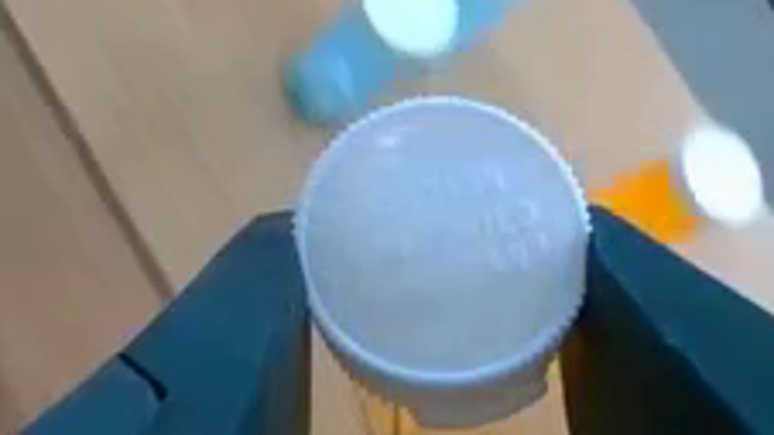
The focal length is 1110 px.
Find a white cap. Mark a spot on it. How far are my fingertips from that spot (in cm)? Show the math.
Where the fingertips would meet: at (443, 253), depth ≈ 10.9 cm
White cap: at (443, 203), depth ≈ 9.5 cm
Forward = object depth − fingertip depth = 9.5 − 10.9 = -1.4 cm
Right of the fingertips ≈ -0.1 cm
Down from the fingertips ≈ -0.7 cm
Straight-line distance = √(forward² + right² + down²) = √((-1.4)² + (-0.1)² + (-0.7)²) = 1.6 cm
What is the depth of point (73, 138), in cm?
29.8
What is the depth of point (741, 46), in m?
1.839
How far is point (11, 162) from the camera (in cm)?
43.2
